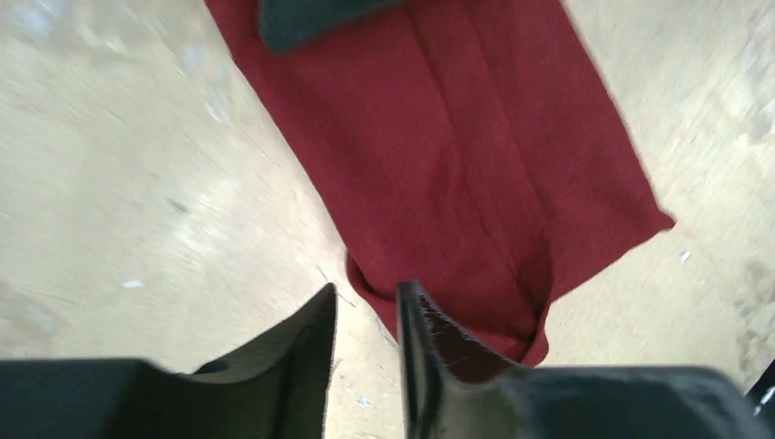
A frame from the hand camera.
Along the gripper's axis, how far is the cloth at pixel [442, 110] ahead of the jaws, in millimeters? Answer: About 94 millimeters along the axis.
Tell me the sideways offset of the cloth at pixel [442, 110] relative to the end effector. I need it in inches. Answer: Roughly 1.3 inches right.
